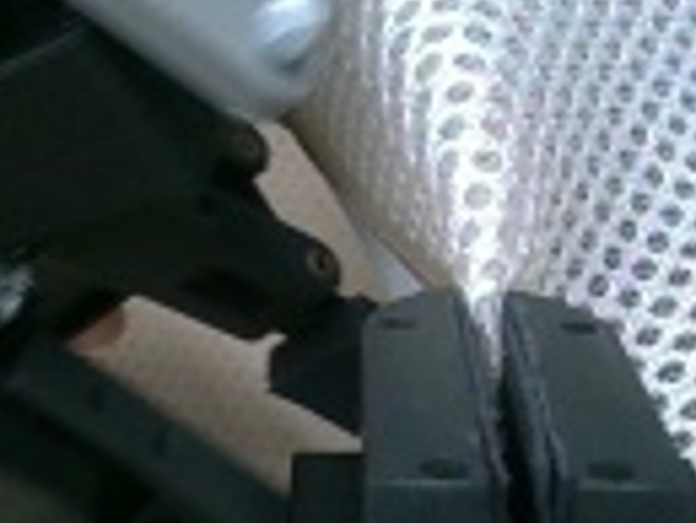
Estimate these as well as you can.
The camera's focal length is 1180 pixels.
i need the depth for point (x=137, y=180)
Seen from the camera, point (x=137, y=180) lies at a depth of 0.121 metres.
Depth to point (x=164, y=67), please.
The depth at point (x=164, y=67) is 0.114 metres.
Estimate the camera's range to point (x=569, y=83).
The range from the camera to point (x=569, y=83) is 0.169 metres.
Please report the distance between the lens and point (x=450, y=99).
From the lens, point (x=450, y=99) is about 0.149 metres away.
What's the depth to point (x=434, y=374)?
Measured from the camera, point (x=434, y=374) is 0.096 metres away.
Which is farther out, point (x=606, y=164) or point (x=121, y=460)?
Between point (x=606, y=164) and point (x=121, y=460), the greater distance from the camera belongs to point (x=606, y=164).
